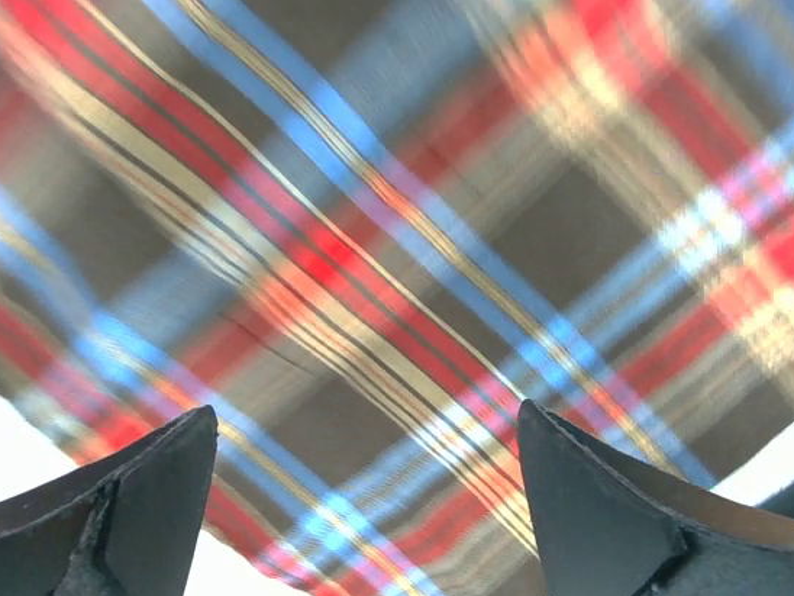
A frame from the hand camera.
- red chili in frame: NO
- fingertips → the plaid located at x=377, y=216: 81 mm
